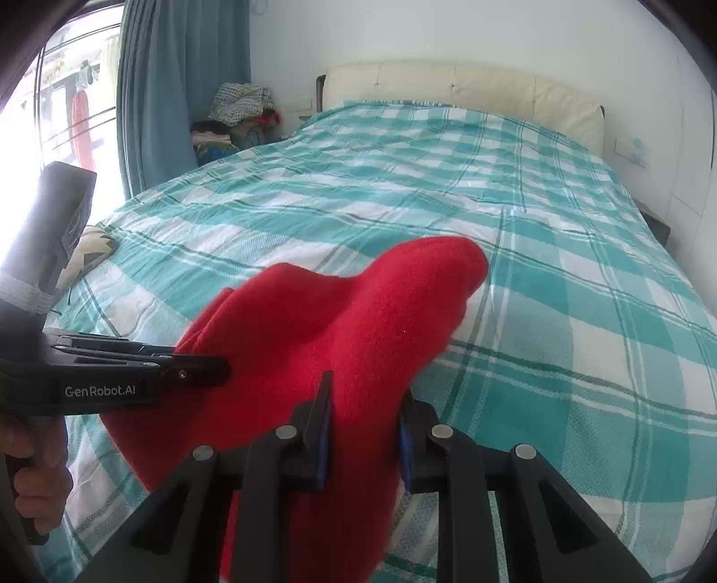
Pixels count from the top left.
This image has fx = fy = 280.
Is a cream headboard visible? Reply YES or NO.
YES
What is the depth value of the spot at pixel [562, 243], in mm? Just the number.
341
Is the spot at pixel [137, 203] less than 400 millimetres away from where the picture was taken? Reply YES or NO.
NO
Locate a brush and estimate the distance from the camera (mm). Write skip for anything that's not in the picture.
skip
